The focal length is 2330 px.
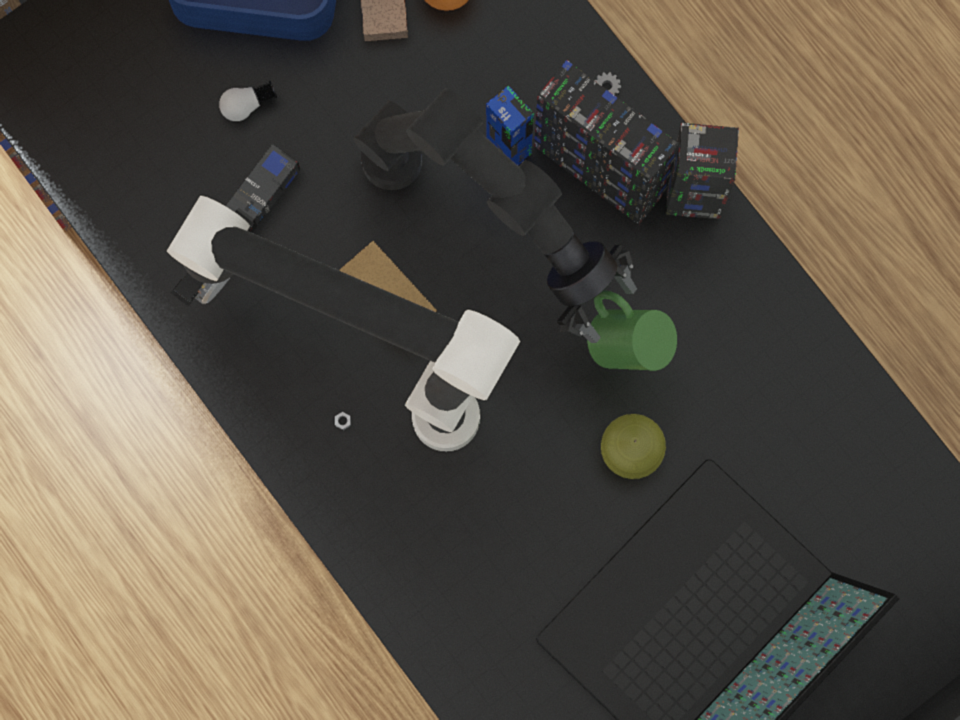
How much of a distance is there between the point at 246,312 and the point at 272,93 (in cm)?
29.1

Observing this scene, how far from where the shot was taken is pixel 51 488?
12.900 feet

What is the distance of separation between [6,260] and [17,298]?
70 millimetres

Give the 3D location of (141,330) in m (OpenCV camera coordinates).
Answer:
(-0.578, -0.050, 3.983)

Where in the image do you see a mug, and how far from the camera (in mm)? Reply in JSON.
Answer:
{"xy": [631, 336], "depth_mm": 2802}

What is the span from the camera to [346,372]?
3.02 m

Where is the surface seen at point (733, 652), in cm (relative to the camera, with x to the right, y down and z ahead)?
(31.9, 36.9, 293.7)

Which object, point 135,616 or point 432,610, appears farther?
point 135,616

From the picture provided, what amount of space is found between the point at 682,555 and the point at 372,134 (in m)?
0.66

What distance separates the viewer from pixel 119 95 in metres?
3.09

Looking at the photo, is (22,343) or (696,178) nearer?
(696,178)

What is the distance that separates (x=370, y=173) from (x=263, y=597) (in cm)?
109.4

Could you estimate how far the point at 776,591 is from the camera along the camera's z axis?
2951 millimetres

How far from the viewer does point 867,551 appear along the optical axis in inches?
117.02

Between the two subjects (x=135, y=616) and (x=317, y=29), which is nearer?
(x=317, y=29)

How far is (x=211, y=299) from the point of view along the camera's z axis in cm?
291.2

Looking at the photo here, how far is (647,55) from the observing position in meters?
4.07

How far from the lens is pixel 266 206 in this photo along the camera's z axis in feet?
9.96
